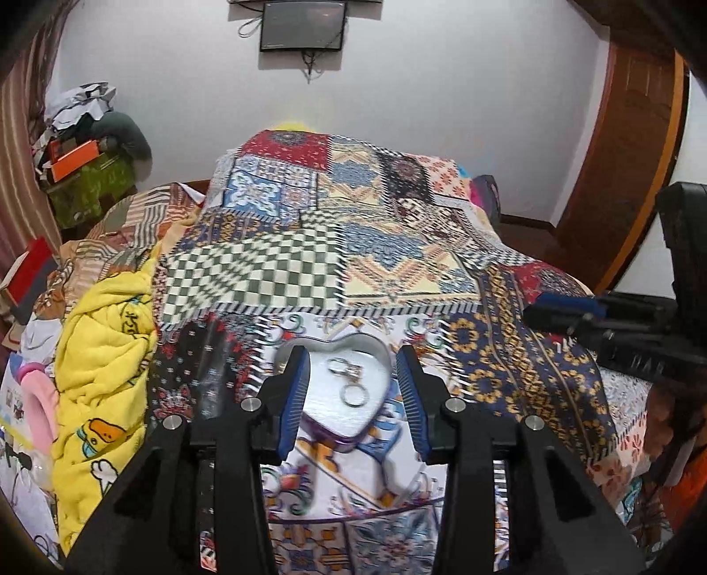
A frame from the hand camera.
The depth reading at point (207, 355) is 9.2 in.
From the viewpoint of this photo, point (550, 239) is 70.3 in away.
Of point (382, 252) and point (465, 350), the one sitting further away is point (382, 252).
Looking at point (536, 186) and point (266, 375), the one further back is point (536, 186).
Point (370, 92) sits 44.8 in from the camera.
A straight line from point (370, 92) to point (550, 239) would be 69.8 in long.
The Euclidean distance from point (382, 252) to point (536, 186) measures 77.5 in.
